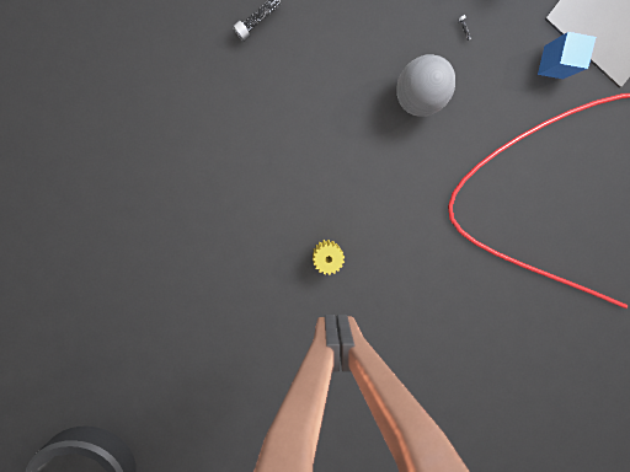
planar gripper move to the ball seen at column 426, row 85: 68 mm right, then 143 mm up
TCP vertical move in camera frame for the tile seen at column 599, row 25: Up
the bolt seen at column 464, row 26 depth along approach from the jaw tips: 121 mm
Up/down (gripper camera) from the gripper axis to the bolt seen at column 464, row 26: Up
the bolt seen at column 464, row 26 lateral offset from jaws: 110 mm right
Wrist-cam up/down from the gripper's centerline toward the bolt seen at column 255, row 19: Up
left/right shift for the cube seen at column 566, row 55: 183 mm right
